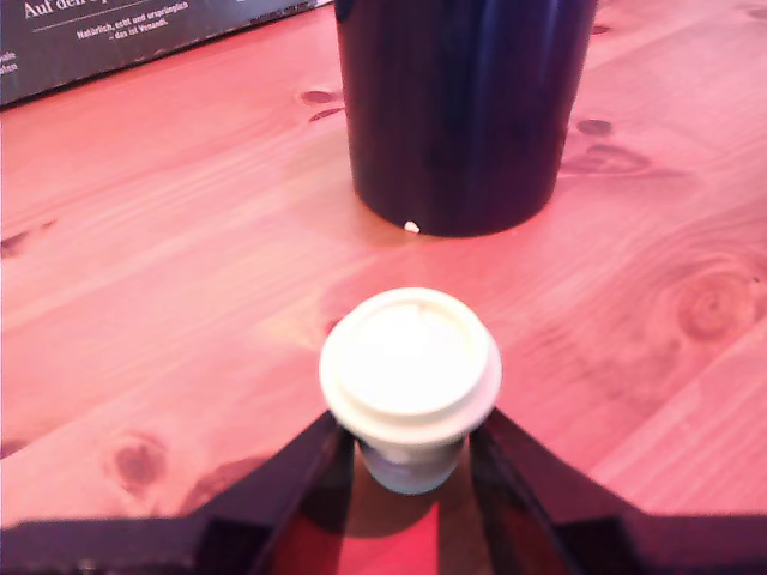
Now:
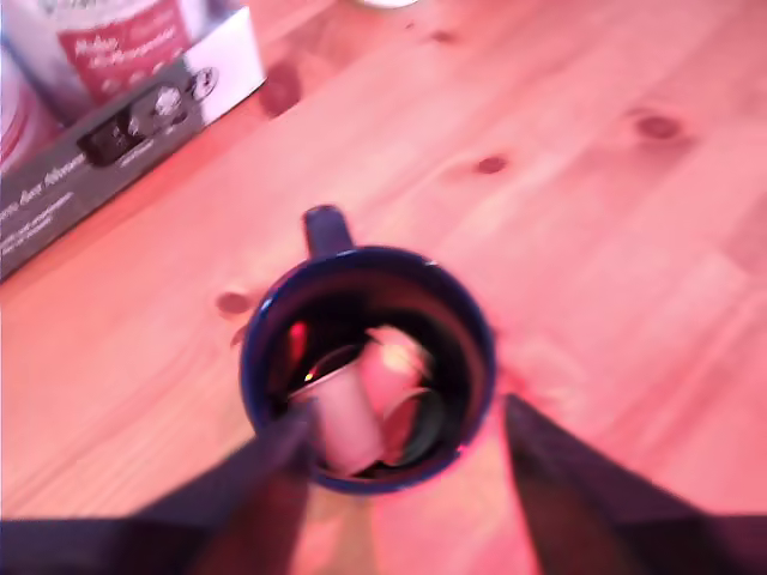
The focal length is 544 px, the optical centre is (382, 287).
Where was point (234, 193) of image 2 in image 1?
[331, 39]
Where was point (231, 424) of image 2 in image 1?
[300, 168]
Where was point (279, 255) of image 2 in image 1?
hidden
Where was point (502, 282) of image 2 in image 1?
[608, 92]
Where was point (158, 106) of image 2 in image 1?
out of view
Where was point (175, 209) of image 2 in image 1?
[275, 46]
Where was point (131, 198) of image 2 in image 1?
[237, 40]
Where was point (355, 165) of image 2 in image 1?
hidden
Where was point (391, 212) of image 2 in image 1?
hidden
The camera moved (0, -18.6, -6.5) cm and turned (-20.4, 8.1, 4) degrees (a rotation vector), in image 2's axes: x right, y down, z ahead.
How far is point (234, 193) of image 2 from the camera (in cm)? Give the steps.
Same point in image 1: (331, 39)
Lens distortion: small
Corrected for the turn = (331, 39) rotated by (20.4, -8.1, -4) degrees = (193, -260)
Shift in y = -260 − 193 = -453 px
Pixels from centre = -260 − 287 = -547 px
Depth = (focal length × move down − pixels from centre × move ahead) / shift = (544 × (-18.6) − (-547) × (-6.5)) / (-453) = (-10118.4 − 3555.5) / (-453) = -13673.9 / (-453) = 30.2 cm
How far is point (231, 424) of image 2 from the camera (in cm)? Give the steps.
Same point in image 1: (300, 168)
Lens distortion: small
Corrected for the turn = (300, 168) rotated by (20.4, -8.1, -4) degrees = (180, -62)
Shift in y = -62 − 424 = -486 px
Pixels from centre = -62 − 287 = -349 px
Depth = (focal length × move down − pixels from centre × move ahead) / shift = (544 × (-18.6) − (-349) × (-6.5)) / (-486) = (-10118.4 − 2268.5) / (-486) = -12386.9 / (-486) = 25.5 cm
